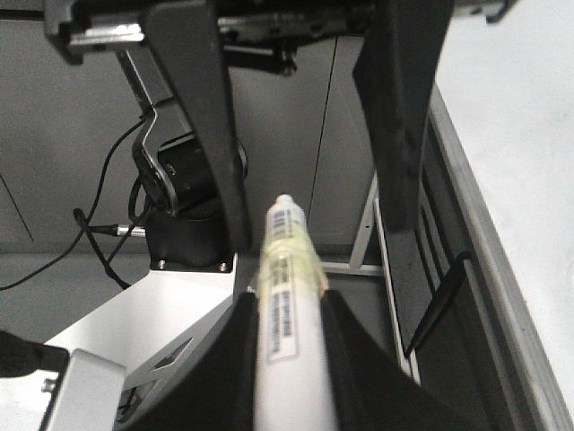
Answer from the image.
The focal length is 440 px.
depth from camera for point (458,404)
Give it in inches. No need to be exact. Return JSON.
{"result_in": 23}
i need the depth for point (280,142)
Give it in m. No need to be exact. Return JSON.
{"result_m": 1.11}
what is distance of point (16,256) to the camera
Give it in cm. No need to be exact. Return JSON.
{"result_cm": 136}
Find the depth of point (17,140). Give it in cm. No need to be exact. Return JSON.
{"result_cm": 109}
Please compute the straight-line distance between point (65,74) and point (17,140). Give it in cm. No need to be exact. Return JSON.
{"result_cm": 26}
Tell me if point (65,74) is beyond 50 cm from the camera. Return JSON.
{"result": true}
